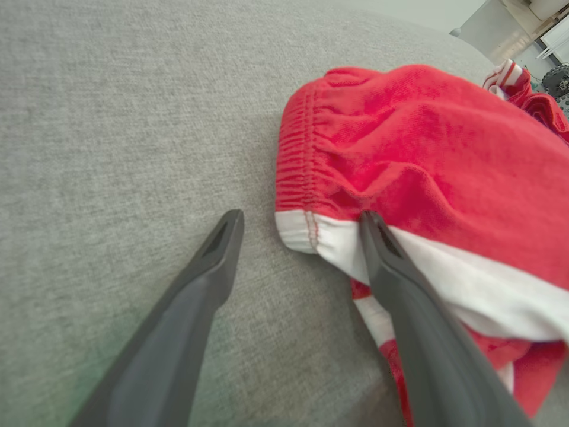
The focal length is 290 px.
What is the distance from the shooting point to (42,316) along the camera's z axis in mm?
74

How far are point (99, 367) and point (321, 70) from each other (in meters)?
0.18

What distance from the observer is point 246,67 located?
0.492 ft

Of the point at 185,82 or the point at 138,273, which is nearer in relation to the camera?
the point at 138,273

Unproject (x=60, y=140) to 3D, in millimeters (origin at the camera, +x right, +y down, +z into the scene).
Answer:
(-74, -24, 94)

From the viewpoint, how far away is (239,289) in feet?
0.32

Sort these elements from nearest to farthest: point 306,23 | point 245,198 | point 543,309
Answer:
1. point 543,309
2. point 245,198
3. point 306,23

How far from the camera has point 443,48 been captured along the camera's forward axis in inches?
13.03

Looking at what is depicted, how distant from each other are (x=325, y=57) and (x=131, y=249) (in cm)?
17.0

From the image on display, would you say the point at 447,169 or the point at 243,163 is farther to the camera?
the point at 243,163

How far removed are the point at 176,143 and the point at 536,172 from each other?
5.13 inches

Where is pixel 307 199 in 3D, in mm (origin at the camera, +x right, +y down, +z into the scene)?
(8, -5, 99)

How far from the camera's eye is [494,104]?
0.11 m

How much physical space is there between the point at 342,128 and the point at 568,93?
8.799 ft

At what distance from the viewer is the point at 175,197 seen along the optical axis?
103 millimetres

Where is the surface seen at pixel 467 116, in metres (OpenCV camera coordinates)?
(0.064, -0.034, 0.098)

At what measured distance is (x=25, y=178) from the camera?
0.09 meters

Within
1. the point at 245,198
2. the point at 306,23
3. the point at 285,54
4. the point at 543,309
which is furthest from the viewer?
the point at 306,23

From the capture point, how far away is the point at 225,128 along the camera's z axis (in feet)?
0.41

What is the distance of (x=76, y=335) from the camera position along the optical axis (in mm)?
76

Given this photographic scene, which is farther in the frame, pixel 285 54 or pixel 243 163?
pixel 285 54

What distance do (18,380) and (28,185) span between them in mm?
53

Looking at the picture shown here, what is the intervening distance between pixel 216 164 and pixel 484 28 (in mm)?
3208
